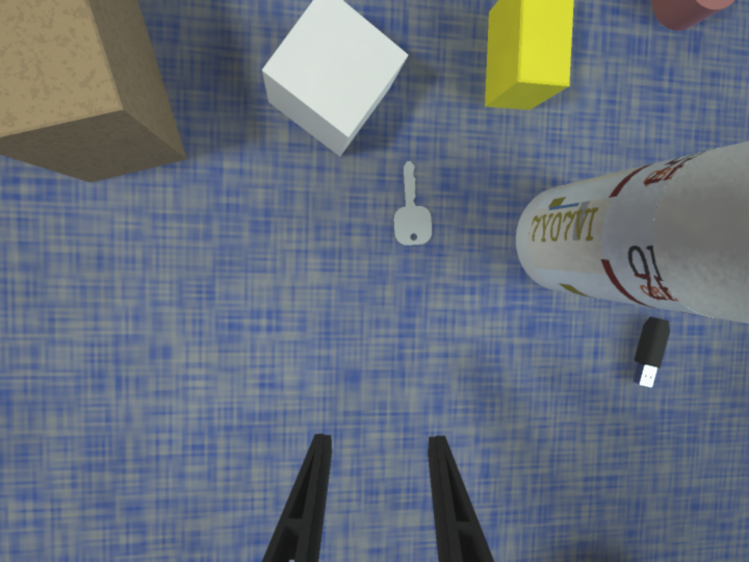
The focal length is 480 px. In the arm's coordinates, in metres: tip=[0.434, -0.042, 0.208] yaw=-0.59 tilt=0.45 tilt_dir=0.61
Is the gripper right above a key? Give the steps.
Key: at (411, 213)
Spot straight below the gripper: (338, 342)
Error right in the image ≈ 0.038 m
Error up in the image ≈ 0.070 m
Image right, in the arm's axes = (cos(yaw), sin(yaw)) = (cos(-0.59), sin(-0.59)) = (0.831, -0.556)
Image up, in the arm's axes = (-sin(yaw), cos(yaw)) = (0.556, 0.831)
Move = error right × image right + error up × image up = 0.038 × (0.831, -0.556) + 0.070 × (0.556, 0.831) = (0.070, 0.037) m
New position = tip + move = (0.434, -0.042) + (0.070, 0.037) = (0.504, -0.005) m
Length of the move = √(0.070² + 0.037²) = 0.079 m
Lined up (within 0.02 m)? 0.079 ≥ 0.02, so no
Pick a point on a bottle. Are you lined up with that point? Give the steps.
Bottle: at (648, 235)
Spot straight below the gripper: (338, 342)
Error right in the image ≈ 0.100 m
Error up in the image ≈ 0.056 m
Image right, in the arm's axes = (cos(yaw), sin(yaw)) = (cos(-0.59), sin(-0.59)) = (0.831, -0.556)
Image up, in the arm's axes = (-sin(yaw), cos(yaw)) = (0.556, 0.831)
Move = error right × image right + error up × image up = 0.100 × (0.831, -0.556) + 0.056 × (0.556, 0.831) = (0.114, -0.009) m
New position = tip + move = (0.434, -0.042) + (0.114, -0.009) = (0.548, -0.051) m
Length of the move = √(0.114² + (-0.009)²) = 0.114 m
Lined up (within 0.02 m)? 0.114 ≥ 0.02, so no
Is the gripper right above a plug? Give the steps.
Plug: at (650, 350)
Spot straight below the gripper: (338, 342)
Error right in the image ≈ 0.179 m
Error up in the image ≈ -0.007 m
Image right, in the arm's axes = (cos(yaw), sin(yaw)) = (cos(-0.59), sin(-0.59)) = (0.831, -0.556)
Image up, in the arm's axes = (-sin(yaw), cos(yaw)) = (0.556, 0.831)
Move = error right × image right + error up × image up = 0.179 × (0.831, -0.556) + (-0.007) × (0.556, 0.831) = (0.145, -0.105) m
New position = tip + move = (0.434, -0.042) + (0.145, -0.105) = (0.579, -0.147) m
Length of the move = √(0.145² + (-0.105)²) = 0.179 m
Lined up (within 0.02 m)? 0.179 ≥ 0.02, so no
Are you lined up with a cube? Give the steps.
Cube: at (332, 72)
Spot straight below the gripper: (338, 342)
Error right in the image ≈ -0.007 m
Error up in the image ≈ 0.127 m
Image right, in the arm's axes = (cos(yaw), sin(yaw)) = (cos(-0.59), sin(-0.59)) = (0.831, -0.556)
Image up, in the arm's axes = (-sin(yaw), cos(yaw)) = (0.556, 0.831)
Move = error right × image right + error up × image up = -0.007 × (0.831, -0.556) + 0.127 × (0.556, 0.831) = (0.065, 0.109) m
New position = tip + move = (0.434, -0.042) + (0.065, 0.109) = (0.499, 0.067) m
Length of the move = √(0.065² + 0.109²) = 0.127 m
Lined up (within 0.02 m)? 0.127 ≥ 0.02, so no
